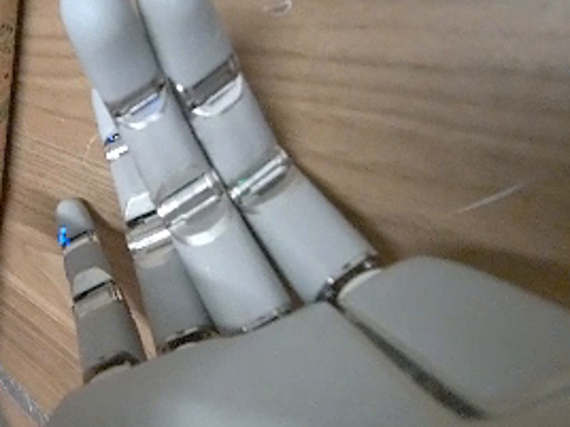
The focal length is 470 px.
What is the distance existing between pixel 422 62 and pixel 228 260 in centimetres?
4.7

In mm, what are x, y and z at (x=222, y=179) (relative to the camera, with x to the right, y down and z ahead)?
(-13, -6, 95)

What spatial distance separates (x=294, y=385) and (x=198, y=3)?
2.30 inches

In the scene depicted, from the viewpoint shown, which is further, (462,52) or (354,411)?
(462,52)

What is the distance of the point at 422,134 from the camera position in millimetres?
101

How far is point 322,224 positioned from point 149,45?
4.4 cm

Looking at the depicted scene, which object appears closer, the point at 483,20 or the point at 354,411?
the point at 354,411

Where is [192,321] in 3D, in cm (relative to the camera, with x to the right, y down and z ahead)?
(-1.8, 2.0, 9.3)

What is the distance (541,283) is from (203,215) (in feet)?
0.19

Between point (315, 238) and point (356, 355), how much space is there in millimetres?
28

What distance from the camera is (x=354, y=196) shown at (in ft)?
0.35

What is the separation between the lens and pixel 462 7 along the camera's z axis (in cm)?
9.5

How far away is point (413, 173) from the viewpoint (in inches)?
4.05

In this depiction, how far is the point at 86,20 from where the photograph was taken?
74mm

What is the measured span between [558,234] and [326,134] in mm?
41

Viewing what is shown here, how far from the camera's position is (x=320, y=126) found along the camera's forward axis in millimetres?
108

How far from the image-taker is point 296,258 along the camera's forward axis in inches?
3.67

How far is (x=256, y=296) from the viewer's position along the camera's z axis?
91 mm

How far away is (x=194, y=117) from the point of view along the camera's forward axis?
91mm

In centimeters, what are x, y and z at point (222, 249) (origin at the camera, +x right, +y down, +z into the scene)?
(-1.2, 0.6, 9.1)
